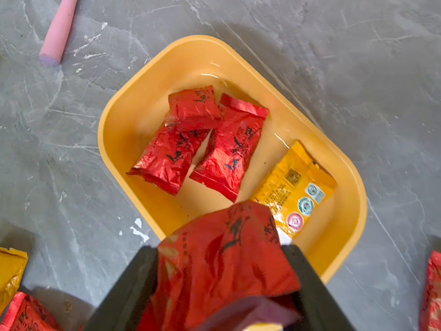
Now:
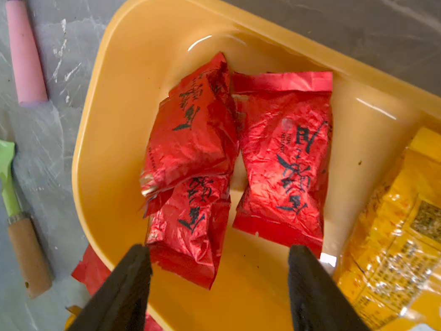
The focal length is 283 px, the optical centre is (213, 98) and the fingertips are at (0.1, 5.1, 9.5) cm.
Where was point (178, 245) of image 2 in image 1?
[158, 171]
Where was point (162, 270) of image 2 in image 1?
[145, 181]
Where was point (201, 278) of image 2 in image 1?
[169, 189]
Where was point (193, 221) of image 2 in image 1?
[176, 157]
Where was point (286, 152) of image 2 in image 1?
[239, 136]
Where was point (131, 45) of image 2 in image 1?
[175, 58]
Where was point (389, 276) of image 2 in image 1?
[272, 199]
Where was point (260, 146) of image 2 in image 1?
[227, 130]
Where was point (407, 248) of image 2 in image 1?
[281, 187]
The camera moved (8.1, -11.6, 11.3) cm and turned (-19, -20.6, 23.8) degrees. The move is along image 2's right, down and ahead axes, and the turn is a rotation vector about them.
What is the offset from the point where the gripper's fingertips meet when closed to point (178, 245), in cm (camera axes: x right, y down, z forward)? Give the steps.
Same point in image 1: (158, 171)
Lens distortion: small
Without the rotation = (158, 171) rotated by (19, 20.6, -23.8) degrees = (273, 72)
Shift in y = 72 - 245 = -173 px
Pixels from centre = 72 - 98 = -26 px
Depth = (focal length * move down - pixels from centre * move ahead) / shift = (283 * (-11.6) - (-26) * 11.3) / (-173) = (-3282.8 - (-293.8)) / (-173) = -2989 / (-173) = 17.3 cm
Right of the camera ≈ -2.2 cm
Down from the camera ≈ 8.4 cm
Offset = (right, down, depth) - fingertips = (-2.2, 8.4, 17.3) - (0.1, 5.1, 9.5) = (-2.3, 3.3, 7.8) cm
Is that point where the fingertips would close? no
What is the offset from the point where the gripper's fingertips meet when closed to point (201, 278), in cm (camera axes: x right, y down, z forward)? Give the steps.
Same point in image 1: (169, 189)
Lens distortion: small
Without the rotation = (169, 189) rotated by (19, 20.6, -23.8) degrees = (290, 83)
Shift in y = 83 - 278 = -195 px
Pixels from centre = 83 - 98 = -15 px
Depth = (focal length * move down - pixels from centre * move ahead) / shift = (283 * (-11.6) - (-15) * 11.3) / (-195) = (-3282.8 - (-169.5)) / (-195) = -3113.3 / (-195) = 16.0 cm
Right of the camera ≈ -0.7 cm
Down from the camera ≈ 9.5 cm
Offset = (right, down, depth) - fingertips = (-0.7, 9.5, 16.0) - (0.1, 5.1, 9.5) = (-0.8, 4.4, 6.5) cm
Is that point where the fingertips would close? no
